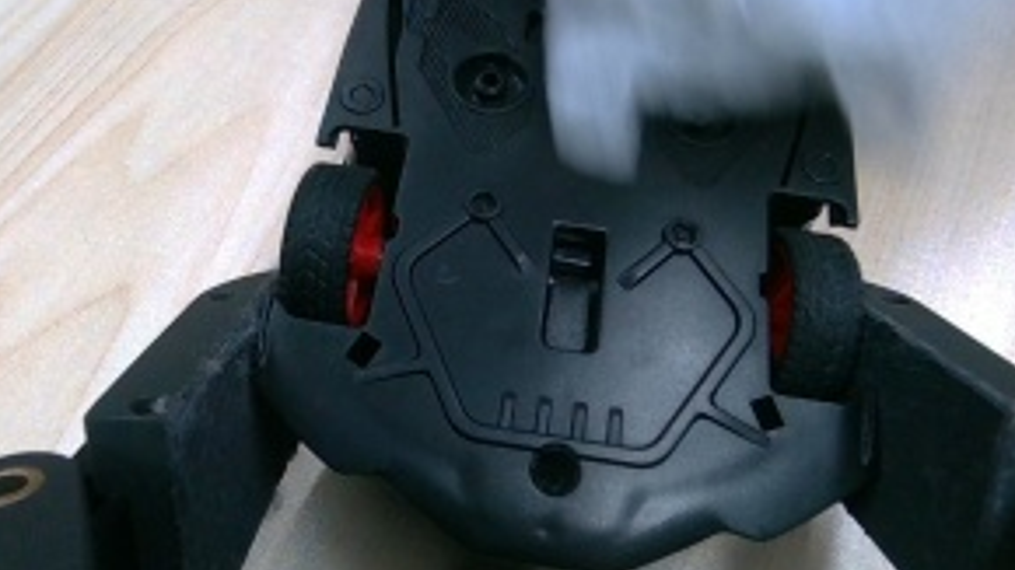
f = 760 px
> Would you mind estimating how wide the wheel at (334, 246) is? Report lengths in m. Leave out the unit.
0.010
